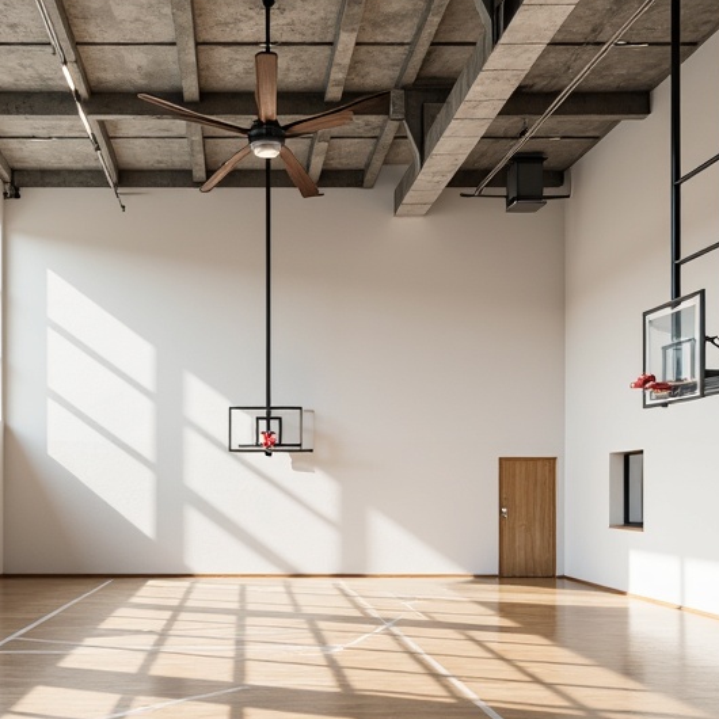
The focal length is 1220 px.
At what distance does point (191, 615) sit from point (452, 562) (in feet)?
23.6

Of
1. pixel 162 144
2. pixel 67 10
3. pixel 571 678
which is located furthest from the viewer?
pixel 162 144

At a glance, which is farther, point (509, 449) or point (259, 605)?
point (509, 449)

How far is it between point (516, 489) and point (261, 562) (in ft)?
13.5

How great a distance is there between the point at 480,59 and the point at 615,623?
18.8 feet

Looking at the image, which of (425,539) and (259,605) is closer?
(259,605)

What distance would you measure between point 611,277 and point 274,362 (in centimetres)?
522

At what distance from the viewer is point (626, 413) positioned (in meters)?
16.5

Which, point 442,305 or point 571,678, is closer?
point 571,678

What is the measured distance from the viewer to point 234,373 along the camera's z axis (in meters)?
18.8

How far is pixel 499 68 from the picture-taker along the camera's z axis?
12.1 metres

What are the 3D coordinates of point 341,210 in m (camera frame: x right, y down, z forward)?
(-0.30, -2.34, 19.31)

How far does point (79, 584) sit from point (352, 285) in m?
6.24

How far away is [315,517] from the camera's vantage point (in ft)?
61.6

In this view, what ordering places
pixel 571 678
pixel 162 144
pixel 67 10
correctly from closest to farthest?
1. pixel 571 678
2. pixel 67 10
3. pixel 162 144

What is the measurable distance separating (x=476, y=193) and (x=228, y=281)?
402 centimetres

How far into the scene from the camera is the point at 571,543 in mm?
18946

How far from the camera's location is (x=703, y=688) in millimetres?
8319

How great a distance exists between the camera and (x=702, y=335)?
10617 millimetres

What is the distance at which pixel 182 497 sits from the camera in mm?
18574

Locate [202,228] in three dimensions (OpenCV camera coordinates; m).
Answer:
(-2.47, -2.06, 19.04)

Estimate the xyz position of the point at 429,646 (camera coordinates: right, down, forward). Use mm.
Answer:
(578, 2419, 10358)

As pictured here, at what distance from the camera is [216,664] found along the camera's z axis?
9.00 metres
